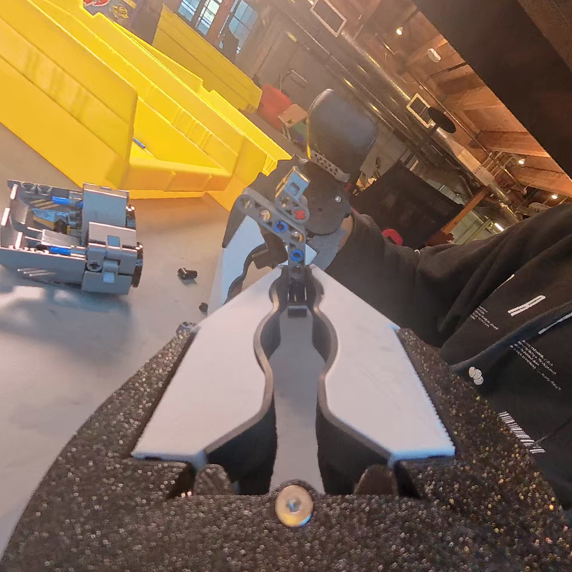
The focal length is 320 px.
Could you estimate how far the spot at pixel x=163, y=253 is from the camera? Answer in cm. Tell me briefly.
Answer:
Close to 30.2 centimeters.
Camera distance of the spot at pixel x=266, y=147? Answer in cm. Tell me briefly.
Answer:
Approximately 65.0 centimeters.
At what distance from the camera does the spot at pixel x=256, y=436 appear? Answer in cm. Tell me briefly.
Answer:
Around 6.8 centimeters.
How far from the spot at pixel x=266, y=147 is the spot at pixel x=111, y=454? Answer in cm. Tell me briefly.
Answer:
~65.9 centimeters
Which one's further back, the spot at pixel x=107, y=381 or the spot at pixel x=111, y=454? Answer in a sentence.
Answer:
The spot at pixel x=107, y=381 is further.
